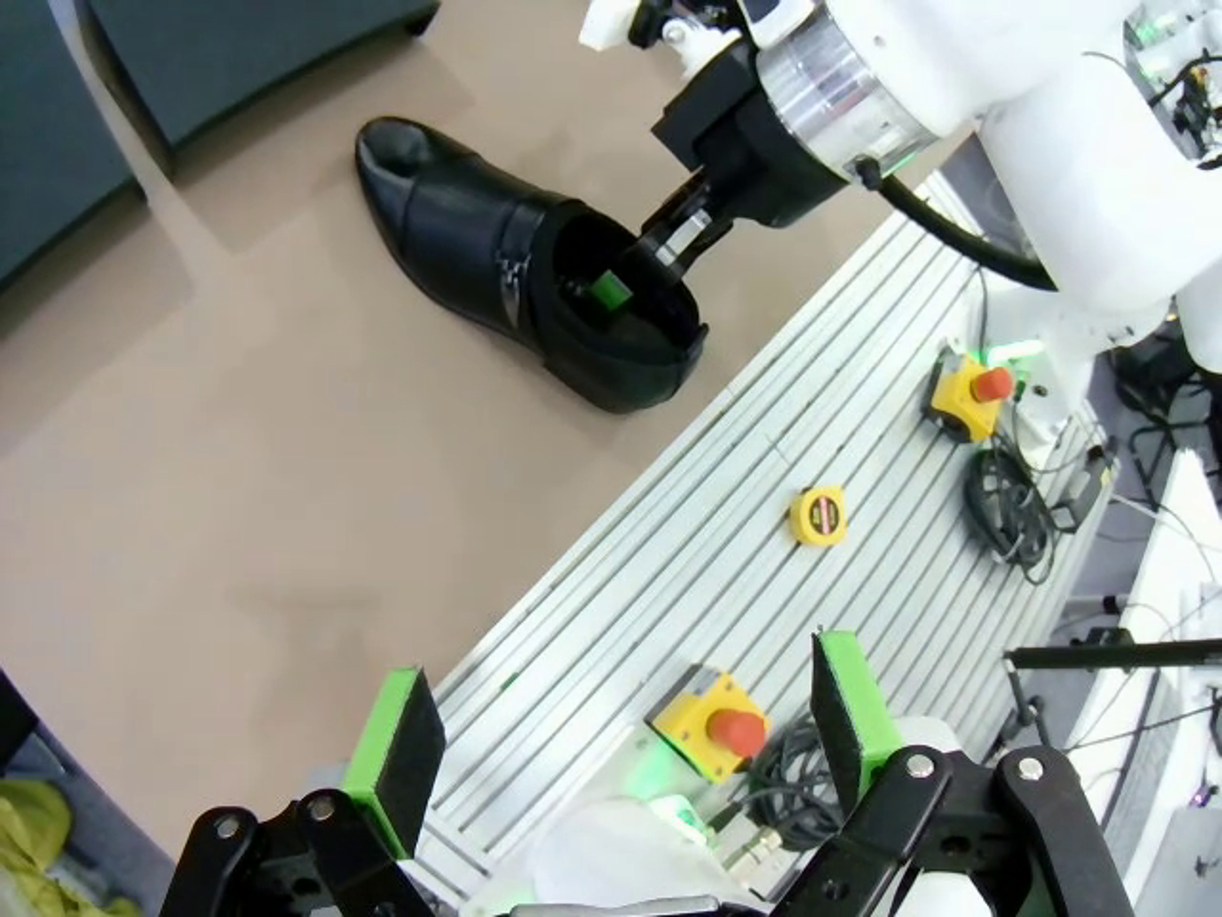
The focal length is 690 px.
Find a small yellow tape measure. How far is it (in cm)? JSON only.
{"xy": [816, 514], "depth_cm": 66.8}
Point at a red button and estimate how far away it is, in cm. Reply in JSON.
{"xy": [736, 730], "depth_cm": 52.2}
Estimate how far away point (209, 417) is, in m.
0.38
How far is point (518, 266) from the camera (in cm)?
38.3
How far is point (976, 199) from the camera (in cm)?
213.9
